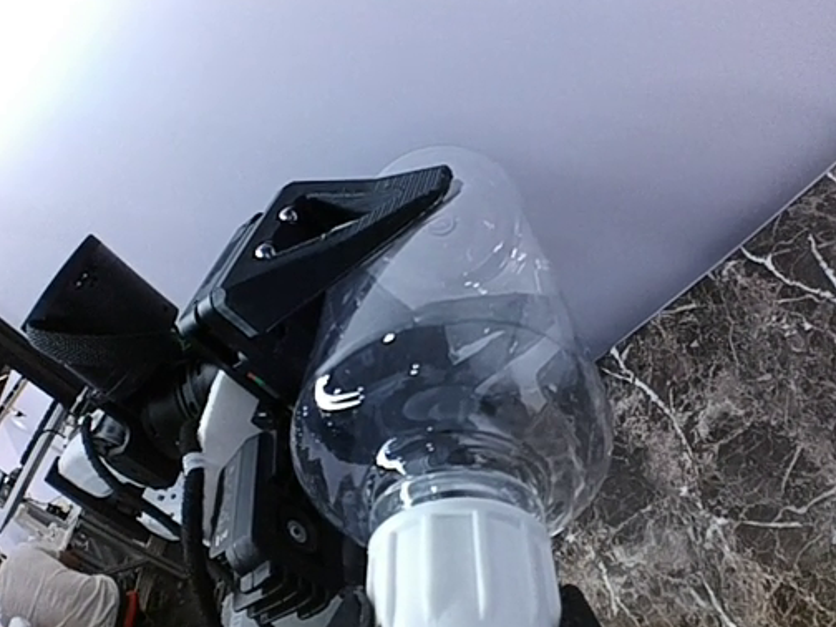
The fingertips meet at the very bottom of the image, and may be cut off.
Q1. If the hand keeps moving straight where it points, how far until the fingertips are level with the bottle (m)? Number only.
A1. 0.030

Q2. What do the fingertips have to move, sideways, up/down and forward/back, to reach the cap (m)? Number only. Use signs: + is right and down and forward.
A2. 0.000, -0.020, -0.005

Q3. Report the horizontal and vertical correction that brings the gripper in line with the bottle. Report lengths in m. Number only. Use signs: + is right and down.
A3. -0.002, -0.023

